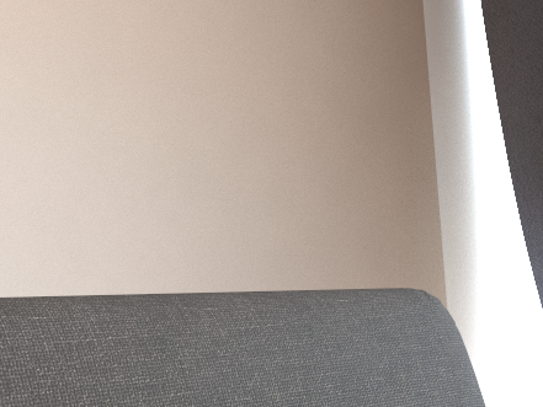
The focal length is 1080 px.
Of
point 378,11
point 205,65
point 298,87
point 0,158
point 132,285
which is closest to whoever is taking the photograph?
point 0,158

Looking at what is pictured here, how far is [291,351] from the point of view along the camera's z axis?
0.57 metres

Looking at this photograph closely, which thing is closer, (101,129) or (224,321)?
(224,321)

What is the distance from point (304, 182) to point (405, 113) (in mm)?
431

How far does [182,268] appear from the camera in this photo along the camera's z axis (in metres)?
2.07

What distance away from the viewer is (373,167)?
8.28 ft

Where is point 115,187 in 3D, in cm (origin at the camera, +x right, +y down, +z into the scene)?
(-28, -3, 198)

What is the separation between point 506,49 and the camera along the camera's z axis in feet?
9.54

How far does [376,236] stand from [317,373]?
1932 mm

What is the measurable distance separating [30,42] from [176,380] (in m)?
1.47

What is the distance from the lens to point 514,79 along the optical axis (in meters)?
2.89

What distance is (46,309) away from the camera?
19.9 inches

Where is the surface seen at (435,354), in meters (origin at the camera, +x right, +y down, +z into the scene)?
(0.10, 0.09, 0.65)

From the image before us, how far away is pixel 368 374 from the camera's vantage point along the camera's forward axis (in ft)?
1.97

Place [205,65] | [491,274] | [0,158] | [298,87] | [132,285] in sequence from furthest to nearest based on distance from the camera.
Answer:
[491,274] > [298,87] > [205,65] > [132,285] > [0,158]

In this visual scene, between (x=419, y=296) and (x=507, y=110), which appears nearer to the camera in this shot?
(x=419, y=296)

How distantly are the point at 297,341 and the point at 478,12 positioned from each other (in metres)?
2.51

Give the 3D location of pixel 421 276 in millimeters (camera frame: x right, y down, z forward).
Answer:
(364, 176, 2602)

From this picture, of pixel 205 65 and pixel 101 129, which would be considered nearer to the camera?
pixel 101 129

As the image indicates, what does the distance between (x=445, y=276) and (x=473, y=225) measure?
20cm

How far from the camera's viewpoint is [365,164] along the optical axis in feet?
8.22

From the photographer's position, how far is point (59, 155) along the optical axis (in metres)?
1.91

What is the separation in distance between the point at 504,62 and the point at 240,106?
977mm
